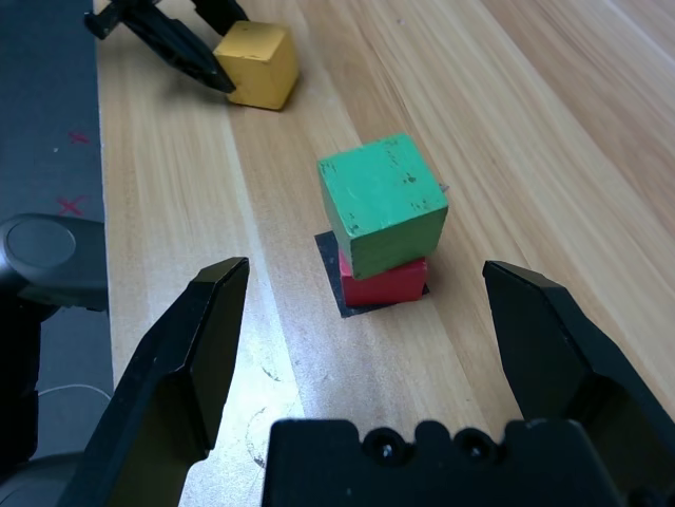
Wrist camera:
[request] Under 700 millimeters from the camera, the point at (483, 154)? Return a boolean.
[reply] true
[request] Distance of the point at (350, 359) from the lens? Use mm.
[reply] 218 millimeters
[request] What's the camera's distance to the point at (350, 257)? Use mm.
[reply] 179 millimeters
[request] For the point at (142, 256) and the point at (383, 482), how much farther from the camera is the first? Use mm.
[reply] 199 millimeters
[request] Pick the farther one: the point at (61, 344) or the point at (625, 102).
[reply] the point at (61, 344)
